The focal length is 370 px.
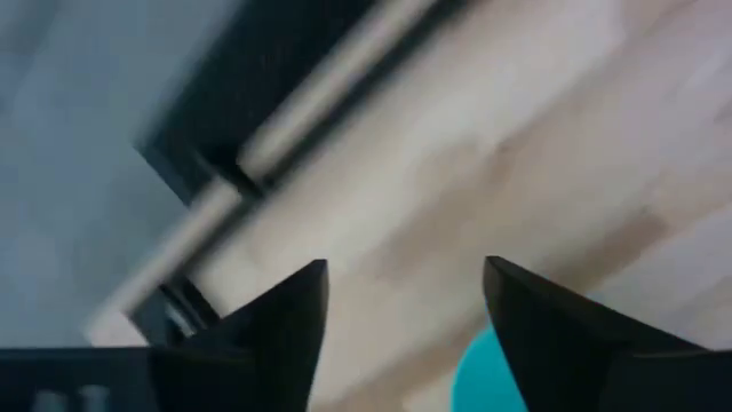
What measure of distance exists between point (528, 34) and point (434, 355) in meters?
0.278

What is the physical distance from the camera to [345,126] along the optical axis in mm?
324

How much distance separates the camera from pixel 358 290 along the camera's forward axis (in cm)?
34.8

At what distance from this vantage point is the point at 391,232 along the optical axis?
330 mm

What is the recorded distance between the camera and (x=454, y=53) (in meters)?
0.291

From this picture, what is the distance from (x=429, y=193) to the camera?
1.033 feet

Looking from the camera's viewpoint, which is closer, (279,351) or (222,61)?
(279,351)

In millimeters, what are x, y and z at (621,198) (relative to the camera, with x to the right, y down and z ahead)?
(190, -8, 276)

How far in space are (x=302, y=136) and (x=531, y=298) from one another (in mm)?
280

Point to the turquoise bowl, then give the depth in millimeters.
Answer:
(492,371), 278 millimeters

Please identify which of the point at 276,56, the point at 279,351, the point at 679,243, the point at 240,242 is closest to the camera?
the point at 279,351

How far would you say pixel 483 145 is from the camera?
29.7cm

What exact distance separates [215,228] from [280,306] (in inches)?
12.73

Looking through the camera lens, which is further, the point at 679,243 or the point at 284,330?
the point at 679,243

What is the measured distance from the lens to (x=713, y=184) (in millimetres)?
259

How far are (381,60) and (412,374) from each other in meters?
0.282

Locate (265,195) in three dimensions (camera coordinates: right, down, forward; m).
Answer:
(-0.097, -0.014, 0.349)

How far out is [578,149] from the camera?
0.915 ft
